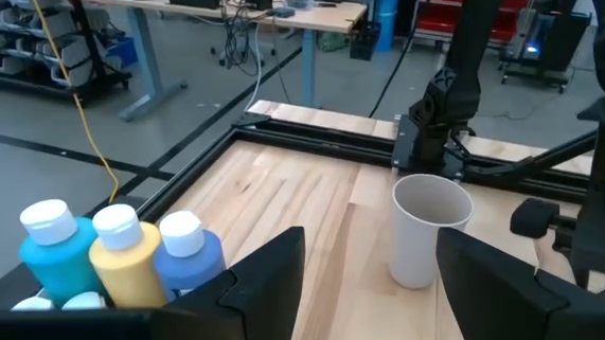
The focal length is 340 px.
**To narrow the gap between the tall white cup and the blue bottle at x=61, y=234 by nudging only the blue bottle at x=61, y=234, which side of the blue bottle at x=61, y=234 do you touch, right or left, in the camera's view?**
left

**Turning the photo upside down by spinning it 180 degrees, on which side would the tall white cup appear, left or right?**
left

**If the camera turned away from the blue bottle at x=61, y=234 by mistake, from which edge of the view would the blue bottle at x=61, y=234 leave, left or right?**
left

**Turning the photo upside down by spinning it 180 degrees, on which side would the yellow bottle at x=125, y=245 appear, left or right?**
right

